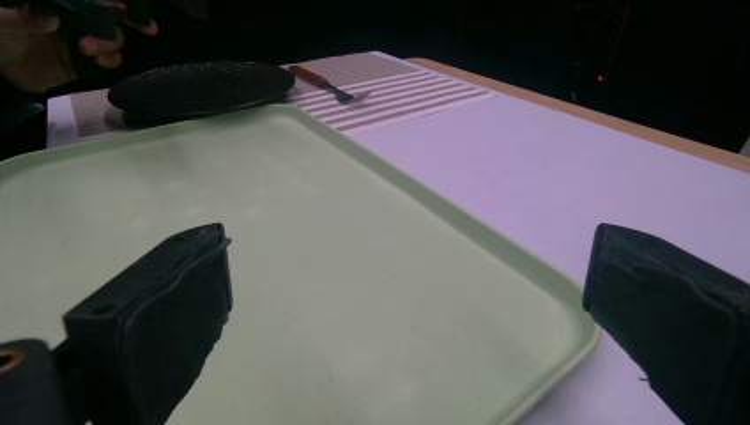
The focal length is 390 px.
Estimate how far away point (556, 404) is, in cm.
15.7
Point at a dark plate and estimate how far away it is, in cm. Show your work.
Position in the image: (202, 89)
Edge pixels: (110, 102), (291, 76)
Size in pixels = sqrt((291 - 110)^2 + (102 - 76)^2) = 183 px
Actual size: about 20.1 cm
Distance from the camera = focal length * actual size / size in pixels = 390 * 20.1 / 183 = 42.8 cm
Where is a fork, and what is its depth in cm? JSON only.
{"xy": [347, 98], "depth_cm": 47.1}
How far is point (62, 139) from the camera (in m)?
0.377
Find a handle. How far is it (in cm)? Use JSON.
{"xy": [310, 80], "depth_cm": 52.7}
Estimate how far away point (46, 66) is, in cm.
33.1
